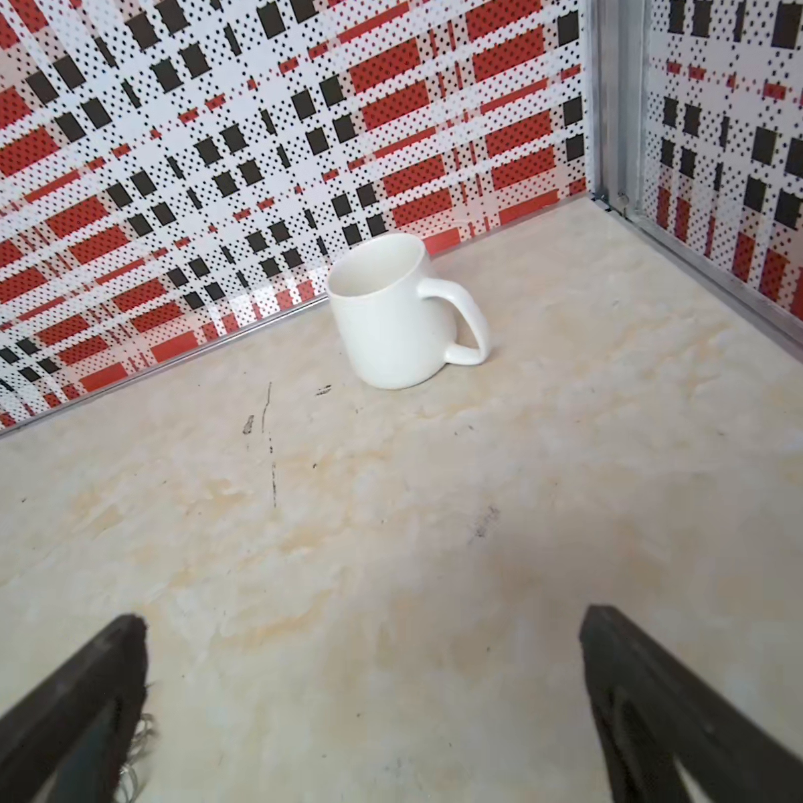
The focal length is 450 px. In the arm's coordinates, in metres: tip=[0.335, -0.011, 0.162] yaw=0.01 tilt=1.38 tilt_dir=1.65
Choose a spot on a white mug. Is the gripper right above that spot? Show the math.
White mug: at (391, 313)
Spot straight below the gripper: below the image
Error right in the image ≈ 0.001 m
Error up in the image ≈ 0.239 m
Image right, in the arm's axes = (cos(yaw), sin(yaw)) = (cos(0.01), sin(0.01)) = (1.000, 0.010)
Image up, in the arm's axes = (-sin(yaw), cos(yaw)) = (-0.010, 1.000)
Move = error right × image right + error up × image up = 0.001 × (1.000, 0.010) + 0.239 × (-0.010, 1.000) = (-0.001, 0.239) m
Goal = tip + move = (0.335, -0.011) + (-0.001, 0.239) = (0.334, 0.228) m
Length of the move = √((-0.001)² + 0.239²) = 0.239 m
Lined up (within 0.02 m)? 0.239 ≥ 0.02, so no
